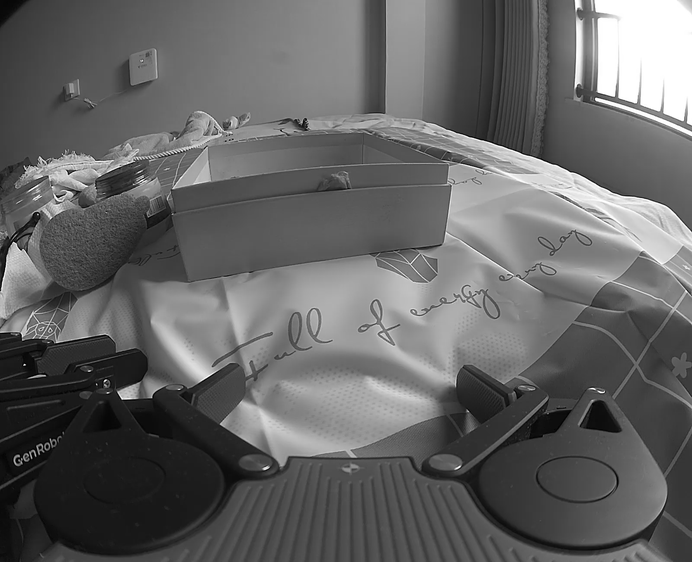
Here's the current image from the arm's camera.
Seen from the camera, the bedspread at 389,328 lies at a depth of 16.6 centimeters.
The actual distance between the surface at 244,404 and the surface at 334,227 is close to 12.9 centimeters.
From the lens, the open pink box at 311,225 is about 20.9 centimeters away.
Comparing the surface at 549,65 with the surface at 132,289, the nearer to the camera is the surface at 132,289.
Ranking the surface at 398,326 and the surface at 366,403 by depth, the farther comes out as the surface at 398,326.
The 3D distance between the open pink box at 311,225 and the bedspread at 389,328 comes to 8.9 centimeters.
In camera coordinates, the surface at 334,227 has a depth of 21.5 centimeters.
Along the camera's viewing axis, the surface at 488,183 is 33.9 centimeters out.
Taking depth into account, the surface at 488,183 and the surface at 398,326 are 26.2 centimeters apart.
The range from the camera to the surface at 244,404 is 13.4 centimeters.
